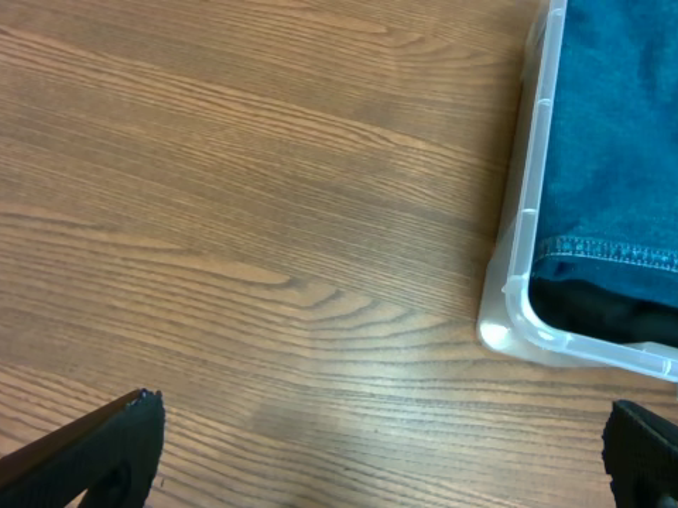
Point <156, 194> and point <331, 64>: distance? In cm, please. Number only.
20.6

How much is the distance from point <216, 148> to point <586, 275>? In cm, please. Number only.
32.0

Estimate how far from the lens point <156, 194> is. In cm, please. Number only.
40.6

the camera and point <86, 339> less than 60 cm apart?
Yes.

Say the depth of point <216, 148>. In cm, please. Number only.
42.1

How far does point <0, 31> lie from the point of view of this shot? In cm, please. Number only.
46.4

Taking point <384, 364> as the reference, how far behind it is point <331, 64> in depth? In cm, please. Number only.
9.7

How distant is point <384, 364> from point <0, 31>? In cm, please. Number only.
47.6

